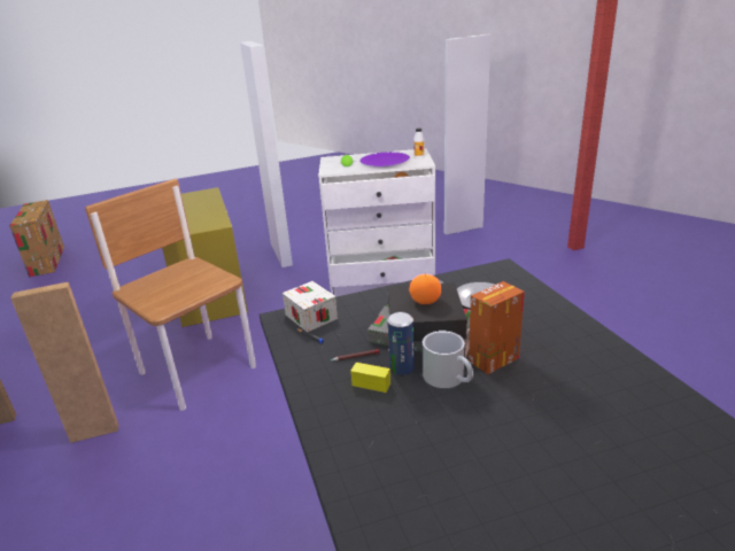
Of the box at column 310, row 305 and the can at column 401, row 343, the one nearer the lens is the can.
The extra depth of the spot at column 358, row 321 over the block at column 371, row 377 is 25 cm.
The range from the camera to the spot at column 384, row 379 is 114 cm.
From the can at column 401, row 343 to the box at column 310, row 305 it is 29 cm.
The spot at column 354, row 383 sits 117 cm from the camera.
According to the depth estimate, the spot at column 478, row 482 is 94 cm from the camera.
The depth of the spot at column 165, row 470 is 200 cm.
